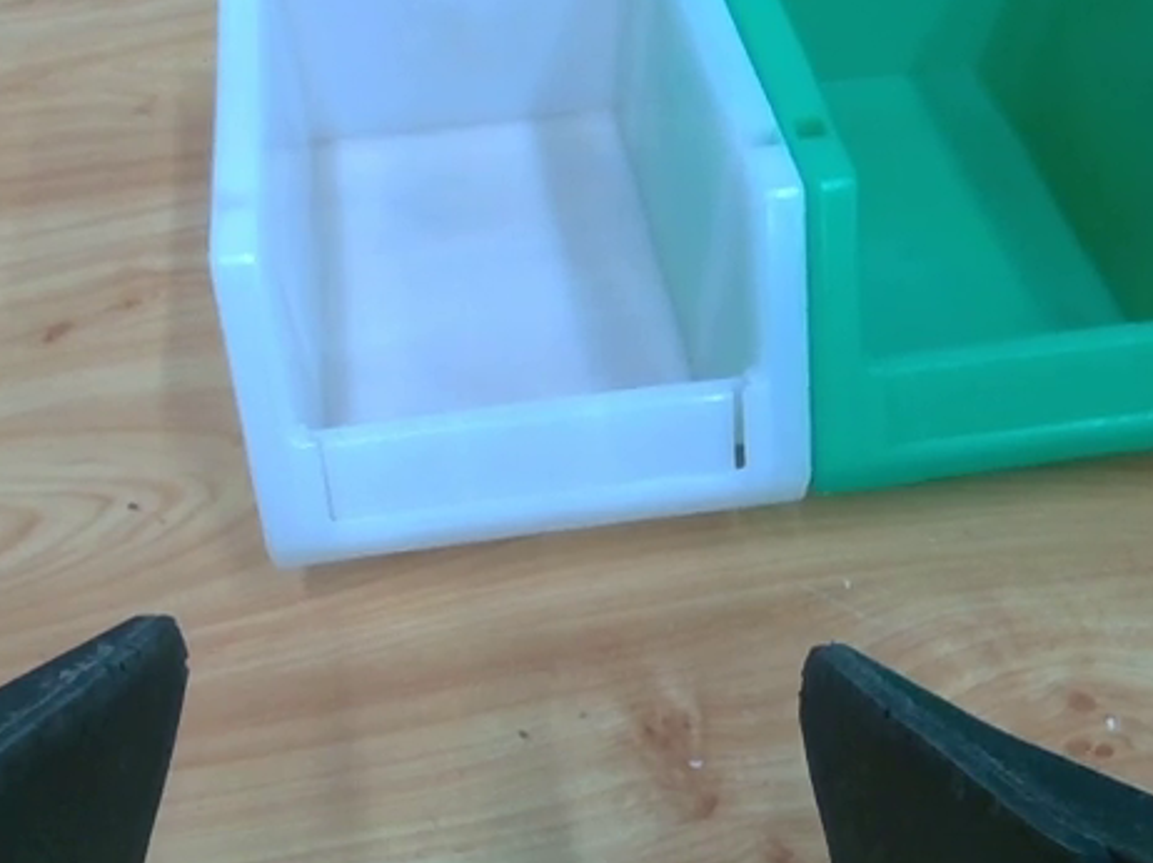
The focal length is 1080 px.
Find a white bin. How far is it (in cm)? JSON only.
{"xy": [510, 210], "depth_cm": 32.7}
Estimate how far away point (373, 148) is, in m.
0.345
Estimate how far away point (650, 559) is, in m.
0.263
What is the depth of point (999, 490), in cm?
26.9
